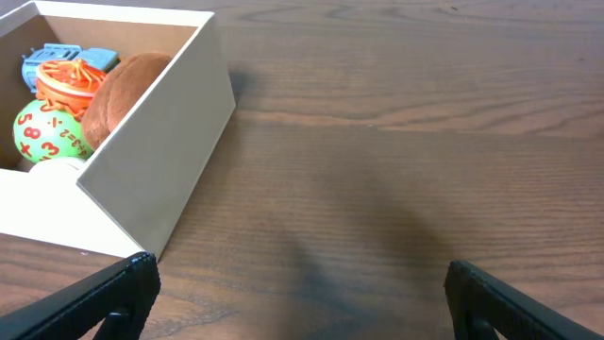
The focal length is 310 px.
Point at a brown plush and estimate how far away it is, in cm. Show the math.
Pixel: (126, 83)
Edges: (83, 135), (151, 53)
Span in the image = sqrt((151 - 83)**2 + (135 - 53)**2) = 107 px
Real span ~ 8.1 cm
Distance from the camera = focal length * real span / span in the image = 310 * 8.1 / 107 = 23.5 cm
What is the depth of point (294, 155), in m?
0.29
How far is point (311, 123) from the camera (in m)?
0.32
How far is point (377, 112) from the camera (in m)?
0.33
